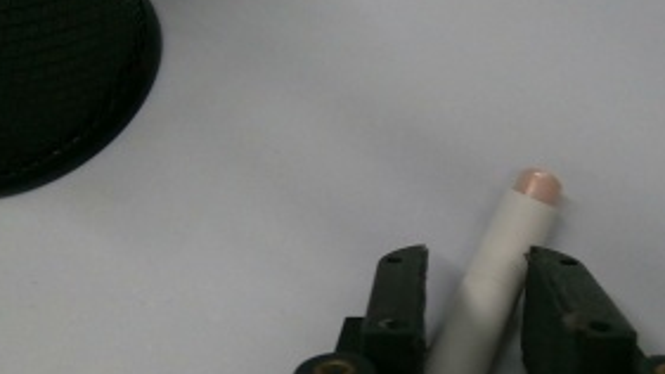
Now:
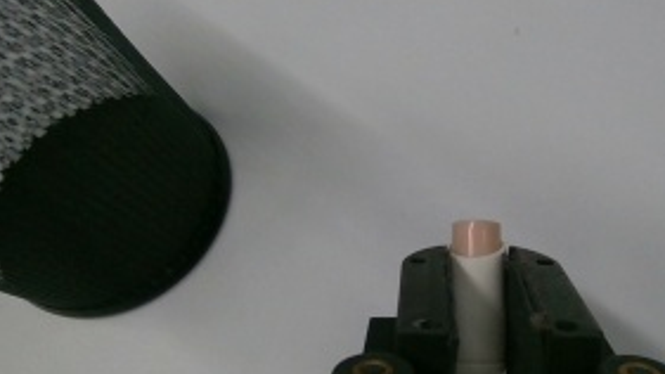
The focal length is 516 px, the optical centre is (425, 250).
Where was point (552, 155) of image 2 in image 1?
[545, 13]
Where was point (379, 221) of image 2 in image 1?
[339, 86]
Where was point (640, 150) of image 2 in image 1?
[647, 7]
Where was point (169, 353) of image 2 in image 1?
[73, 239]
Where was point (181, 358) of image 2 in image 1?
[88, 244]
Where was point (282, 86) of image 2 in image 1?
out of view
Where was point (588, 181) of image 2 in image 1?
[587, 39]
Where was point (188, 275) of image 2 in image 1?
[102, 150]
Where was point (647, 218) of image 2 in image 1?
[658, 78]
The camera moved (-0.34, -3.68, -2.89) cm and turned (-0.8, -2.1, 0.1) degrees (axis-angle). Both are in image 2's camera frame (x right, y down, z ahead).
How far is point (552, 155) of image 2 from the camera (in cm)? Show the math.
Match in image 1: (545, 13)
Lens distortion: small
Without the rotation = (545, 13) rotated by (0.8, 2.1, -0.1) degrees = (566, 2)
Disparity in y = 2 - 155 = -153 px
Pixels from centre = 2 - 250 = -248 px
Depth = (focal length * move down - pixels from centre * move ahead) / disparity = (516 * (-3.68) - (-248) * (-2.89)) / (-153) = (-1898.88 - 716.72) / (-153) = -2615.6 / (-153) = 17.1 cm
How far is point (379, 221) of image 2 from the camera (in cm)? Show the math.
Match in image 1: (339, 86)
Lens distortion: small
Without the rotation = (339, 86) rotated by (0.8, 2.1, -0.1) degrees = (358, 79)
Disparity in y = 79 - 221 = -142 px
Pixels from centre = 79 - 250 = -171 px
Depth = (focal length * move down - pixels from centre * move ahead) / disparity = (516 * (-3.68) - (-171) * (-2.89)) / (-142) = (-1898.88 - 494.19) / (-142) = -2393.07 / (-142) = 16.9 cm
